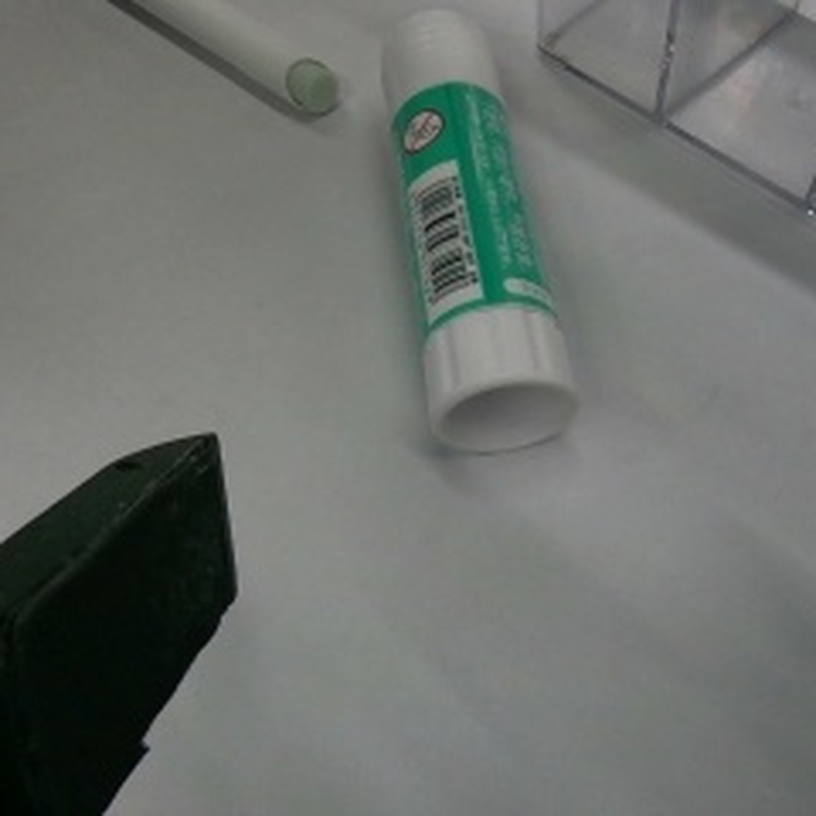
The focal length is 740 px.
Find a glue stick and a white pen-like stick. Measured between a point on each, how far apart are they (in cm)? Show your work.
Glue stick: pixel (498, 365), depth ≈ 11.8 cm
White pen-like stick: pixel (243, 42), depth ≈ 18.9 cm
Difference across the image ≈ 11.0 cm
Depth difference = 18.9 - 11.8 = 7.1 cm
Distance = sqrt(difference across the image^2 + depth difference^2) = sqrt(11.0^2 + 7.1^2) = 13.1 cm
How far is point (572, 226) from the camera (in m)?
0.163
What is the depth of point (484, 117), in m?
0.147
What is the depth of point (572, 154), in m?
0.174
